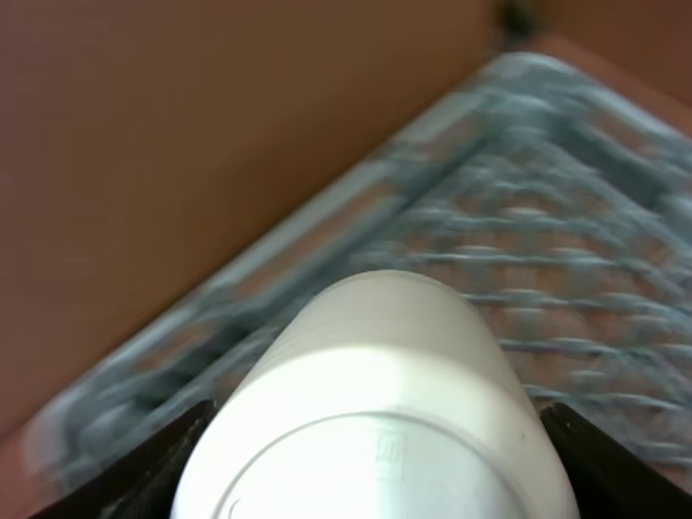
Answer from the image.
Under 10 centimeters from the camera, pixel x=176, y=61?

no

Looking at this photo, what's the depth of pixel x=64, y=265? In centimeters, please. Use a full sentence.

The estimated depth of pixel x=64, y=265 from the camera is 38.5 centimeters.

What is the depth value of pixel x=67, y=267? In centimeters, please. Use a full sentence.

Pixel x=67, y=267 lies at roughly 38.6 centimeters from the camera.

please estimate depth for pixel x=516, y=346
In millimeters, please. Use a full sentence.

Pixel x=516, y=346 lies at roughly 369 millimeters from the camera.

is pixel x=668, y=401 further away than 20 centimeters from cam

yes

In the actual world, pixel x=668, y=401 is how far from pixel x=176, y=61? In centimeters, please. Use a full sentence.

Pixel x=176, y=61 lies at a distance from pixel x=668, y=401 of about 42.0 centimeters.

